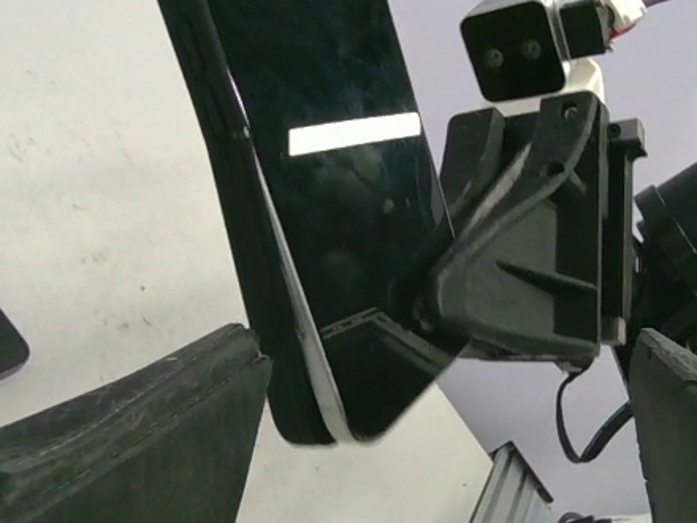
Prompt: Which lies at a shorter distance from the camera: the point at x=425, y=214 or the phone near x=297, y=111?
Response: The phone near x=297, y=111

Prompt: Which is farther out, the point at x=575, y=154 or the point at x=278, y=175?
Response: The point at x=575, y=154

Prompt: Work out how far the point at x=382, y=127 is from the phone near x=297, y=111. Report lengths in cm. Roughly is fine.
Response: 3 centimeters

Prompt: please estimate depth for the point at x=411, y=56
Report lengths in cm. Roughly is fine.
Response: 79 centimeters

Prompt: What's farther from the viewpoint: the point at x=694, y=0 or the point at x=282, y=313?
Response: The point at x=694, y=0

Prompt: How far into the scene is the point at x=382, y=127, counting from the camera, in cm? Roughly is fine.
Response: 18 centimeters

